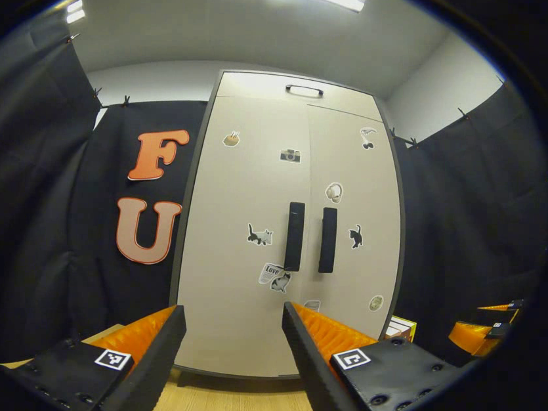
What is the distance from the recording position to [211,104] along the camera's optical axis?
19.30 inches

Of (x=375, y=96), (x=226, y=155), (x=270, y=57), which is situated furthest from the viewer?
(x=270, y=57)

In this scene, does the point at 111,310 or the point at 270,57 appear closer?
the point at 111,310

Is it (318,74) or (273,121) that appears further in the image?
(318,74)

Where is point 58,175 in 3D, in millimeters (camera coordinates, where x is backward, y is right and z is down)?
(-518, -880, -161)

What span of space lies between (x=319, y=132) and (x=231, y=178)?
257 millimetres

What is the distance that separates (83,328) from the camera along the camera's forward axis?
50.0cm

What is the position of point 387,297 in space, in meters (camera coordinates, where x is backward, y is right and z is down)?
(-0.395, 0.277, 0.231)

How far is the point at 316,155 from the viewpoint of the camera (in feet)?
1.54

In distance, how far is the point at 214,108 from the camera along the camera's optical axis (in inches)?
19.10

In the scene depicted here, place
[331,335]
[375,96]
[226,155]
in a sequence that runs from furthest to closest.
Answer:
1. [375,96]
2. [226,155]
3. [331,335]

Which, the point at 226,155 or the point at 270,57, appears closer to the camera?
the point at 226,155

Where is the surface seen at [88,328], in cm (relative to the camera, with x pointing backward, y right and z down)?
(-53.1, -84.7, 68.5)

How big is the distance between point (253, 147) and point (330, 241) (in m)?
0.28

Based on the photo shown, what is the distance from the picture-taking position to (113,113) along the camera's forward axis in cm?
81.2

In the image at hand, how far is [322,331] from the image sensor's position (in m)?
0.10

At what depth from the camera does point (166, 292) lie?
2.397ft

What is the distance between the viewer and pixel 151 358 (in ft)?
0.19

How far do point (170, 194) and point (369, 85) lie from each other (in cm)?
207.3

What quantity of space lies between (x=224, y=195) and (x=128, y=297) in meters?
0.79

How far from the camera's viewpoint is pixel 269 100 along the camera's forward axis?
0.52 metres

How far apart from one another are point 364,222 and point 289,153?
0.24 meters

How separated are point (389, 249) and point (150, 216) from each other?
86.1 centimetres
